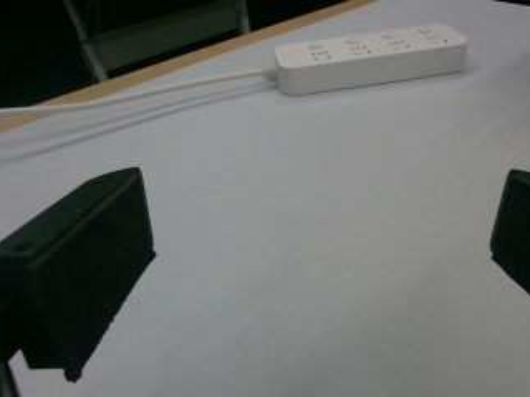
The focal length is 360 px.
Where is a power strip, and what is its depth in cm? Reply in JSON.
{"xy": [409, 53], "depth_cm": 36.8}
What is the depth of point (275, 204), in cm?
26.2
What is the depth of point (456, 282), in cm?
20.1
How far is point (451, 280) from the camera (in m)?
0.202
